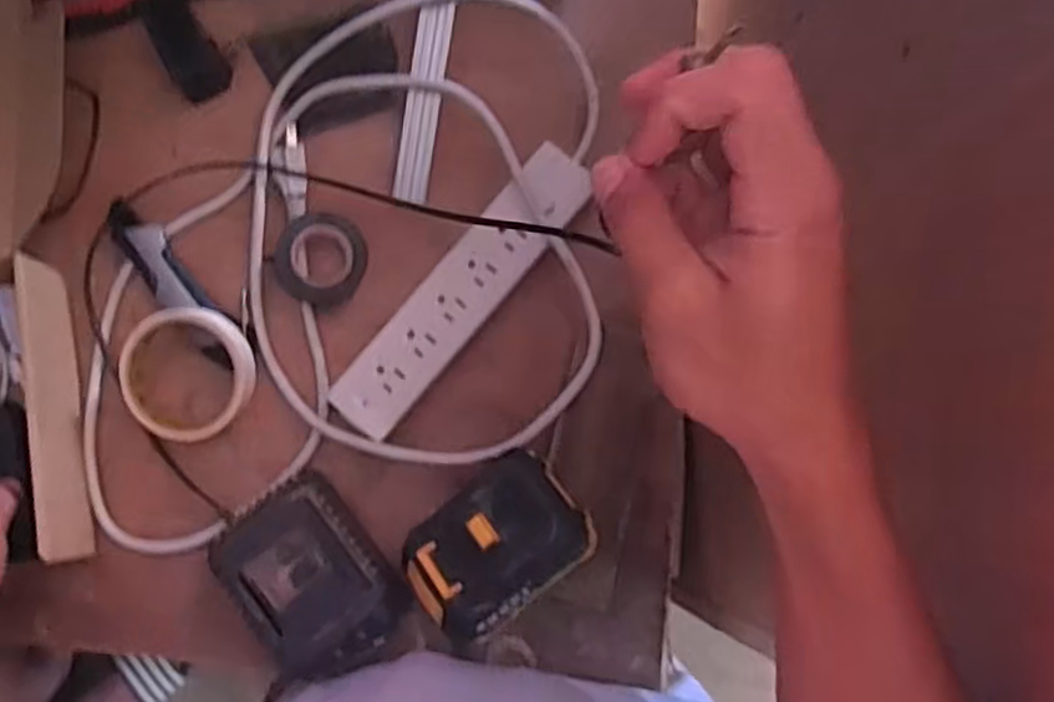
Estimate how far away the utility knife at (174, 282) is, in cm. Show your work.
Edges: (112, 206), (227, 358)
Real span across the view: about 13.5 cm
Span in pixels = sqrt((227 - 112)^2 + (358 - 206)^2) = 191 px
Focal length: about 860 px
Depth = focal length * real span / span in pixels = 860 * 13.5 / 191 = 60.8 cm
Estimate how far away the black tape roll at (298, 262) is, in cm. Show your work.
Edges: (320, 211), (320, 314)
Real span across the view: about 7.1 cm
Span in pixels = 314 - 211 = 103 px
Depth = focal length * real span / span in pixels = 860 * 7.1 / 103 = 59.3 cm
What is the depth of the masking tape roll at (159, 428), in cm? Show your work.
Edges: (117, 375), (256, 375)
Real span across the view: about 9.6 cm
Span in pixels = 256 - 117 = 139 px
Depth = focal length * real span / span in pixels = 860 * 9.6 / 139 = 59.4 cm
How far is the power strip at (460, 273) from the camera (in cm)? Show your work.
Edges: (575, 162), (347, 425)
Real span across the view: about 23.9 cm
Span in pixels = sqrt((575 - 347)^2 + (425 - 162)^2) = 348 px
Depth = focal length * real span / span in pixels = 860 * 23.9 / 348 = 59.1 cm
